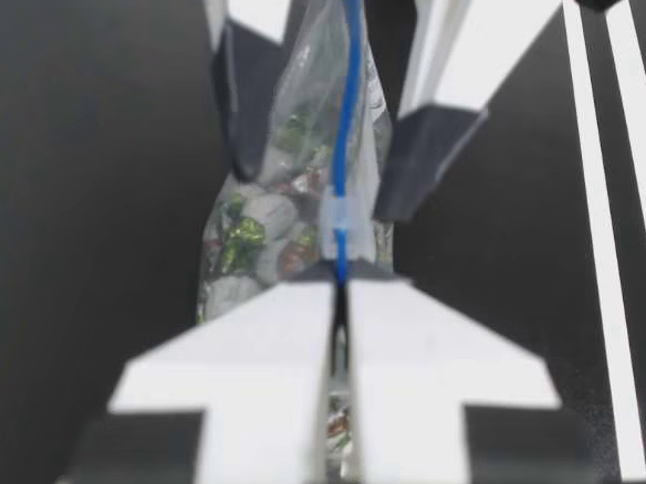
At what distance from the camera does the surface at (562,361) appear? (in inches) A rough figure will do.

12

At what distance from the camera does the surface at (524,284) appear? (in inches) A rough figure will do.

13

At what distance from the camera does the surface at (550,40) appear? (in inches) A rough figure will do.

17

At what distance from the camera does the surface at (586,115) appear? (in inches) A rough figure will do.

15

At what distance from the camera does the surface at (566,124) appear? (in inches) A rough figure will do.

15

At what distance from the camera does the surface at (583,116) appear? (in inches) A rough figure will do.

15

